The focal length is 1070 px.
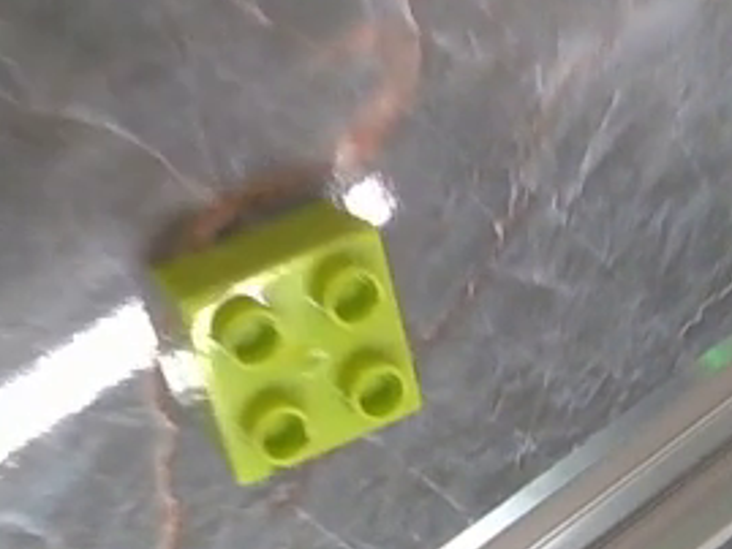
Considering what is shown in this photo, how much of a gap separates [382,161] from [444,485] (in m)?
0.062

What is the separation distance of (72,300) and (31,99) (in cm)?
3.2

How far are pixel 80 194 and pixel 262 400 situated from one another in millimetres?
41

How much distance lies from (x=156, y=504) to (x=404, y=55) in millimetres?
84

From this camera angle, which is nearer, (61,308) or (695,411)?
(61,308)

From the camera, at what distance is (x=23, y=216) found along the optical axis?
0.154 m

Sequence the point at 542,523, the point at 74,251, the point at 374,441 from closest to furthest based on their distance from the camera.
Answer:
the point at 74,251 < the point at 374,441 < the point at 542,523

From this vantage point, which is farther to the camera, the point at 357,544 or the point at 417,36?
the point at 357,544

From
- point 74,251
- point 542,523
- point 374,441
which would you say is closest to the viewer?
point 74,251

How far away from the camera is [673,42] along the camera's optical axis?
0.196 m

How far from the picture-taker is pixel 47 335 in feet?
0.526

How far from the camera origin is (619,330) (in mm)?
208

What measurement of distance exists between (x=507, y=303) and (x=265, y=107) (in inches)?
2.30

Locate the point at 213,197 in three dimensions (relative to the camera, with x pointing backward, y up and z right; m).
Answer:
(-0.166, 0.012, -0.024)

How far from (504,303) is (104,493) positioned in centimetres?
7.7

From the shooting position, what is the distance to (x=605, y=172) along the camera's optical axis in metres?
0.197

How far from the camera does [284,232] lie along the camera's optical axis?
0.165 m

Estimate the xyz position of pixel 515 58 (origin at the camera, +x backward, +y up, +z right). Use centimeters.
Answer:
(-18.3, 3.6, 2.4)

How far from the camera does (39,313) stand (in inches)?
6.25

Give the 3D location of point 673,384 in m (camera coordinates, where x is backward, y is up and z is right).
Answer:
(-0.217, -0.021, 0.058)

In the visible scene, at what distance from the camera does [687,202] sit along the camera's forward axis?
8.13 inches

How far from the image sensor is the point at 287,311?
15.5cm

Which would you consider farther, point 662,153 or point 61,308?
point 662,153
